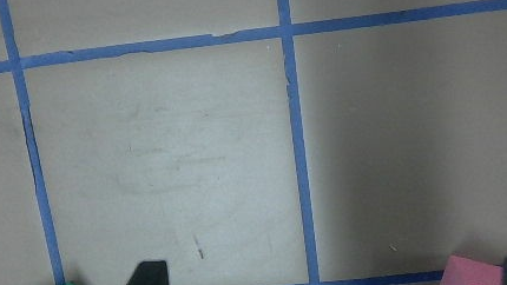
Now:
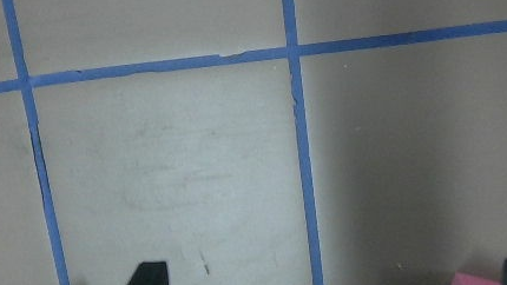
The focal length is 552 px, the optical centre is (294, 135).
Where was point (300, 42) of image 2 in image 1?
[293, 22]
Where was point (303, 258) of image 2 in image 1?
[297, 241]
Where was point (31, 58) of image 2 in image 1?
[21, 38]
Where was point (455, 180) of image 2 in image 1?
[450, 161]
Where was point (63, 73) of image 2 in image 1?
[54, 54]
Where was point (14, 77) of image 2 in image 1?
[5, 58]
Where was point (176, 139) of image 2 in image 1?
[168, 121]
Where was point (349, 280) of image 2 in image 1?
[343, 264]
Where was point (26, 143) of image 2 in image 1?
[17, 125]
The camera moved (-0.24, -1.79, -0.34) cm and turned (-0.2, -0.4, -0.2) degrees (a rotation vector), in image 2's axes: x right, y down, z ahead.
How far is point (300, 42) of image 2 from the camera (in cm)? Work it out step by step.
Same point in image 1: (293, 22)
Lens distortion: small
Without the rotation = (293, 22) rotated by (0.2, 0.4, 0.2) degrees = (297, 20)
Disparity in y = 20 − 42 = -22 px
Pixels from centre = 20 − 135 = -115 px
Depth = (focal length × move down − pixels from centre × move ahead) / disparity = (552 × (-1.79) − (-115) × (-0.34)) / (-22) = (-988.08 − 39.1) / (-22) = -1027.18 / (-22) = 46.7 cm
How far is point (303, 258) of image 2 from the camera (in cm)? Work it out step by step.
Same point in image 1: (297, 241)
Lens distortion: small
Without the rotation = (297, 241) rotated by (0.2, 0.4, 0.2) degrees = (300, 239)
Disparity in y = 239 − 258 = -19 px
Pixels from centre = 239 − 135 = 104 px
Depth = (focal length × move down − pixels from centre × move ahead) / disparity = (552 × (-1.79) − 104 × (-0.34)) / (-19) = (-988.08 − (-35.36)) / (-19) = -952.72 / (-19) = 50.1 cm
